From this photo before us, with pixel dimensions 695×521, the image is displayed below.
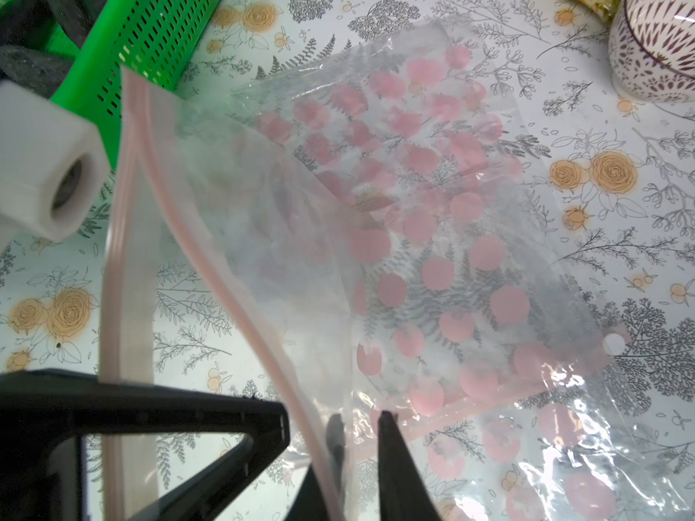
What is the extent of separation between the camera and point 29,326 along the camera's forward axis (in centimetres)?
27.7

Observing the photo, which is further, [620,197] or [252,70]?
[252,70]

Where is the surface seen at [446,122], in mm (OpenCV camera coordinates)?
(97, -125, 282)

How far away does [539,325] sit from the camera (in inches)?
9.16

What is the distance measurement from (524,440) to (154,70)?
439 millimetres

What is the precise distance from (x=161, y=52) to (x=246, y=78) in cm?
7.6

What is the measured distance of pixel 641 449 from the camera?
0.206 m

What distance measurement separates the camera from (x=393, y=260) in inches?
10.10

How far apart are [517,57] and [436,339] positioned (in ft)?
0.903

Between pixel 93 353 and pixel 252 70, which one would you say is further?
pixel 252 70

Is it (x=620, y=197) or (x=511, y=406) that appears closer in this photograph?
(x=511, y=406)

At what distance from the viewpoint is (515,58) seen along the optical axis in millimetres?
291

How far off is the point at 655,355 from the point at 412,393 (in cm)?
19.1

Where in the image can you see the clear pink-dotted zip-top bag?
[432,226]

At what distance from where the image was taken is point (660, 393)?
0.213 m

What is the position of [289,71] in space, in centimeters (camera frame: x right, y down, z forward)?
(-6.2, -18.7, 31.4)

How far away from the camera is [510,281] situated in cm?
24.3

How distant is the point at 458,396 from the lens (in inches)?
8.93
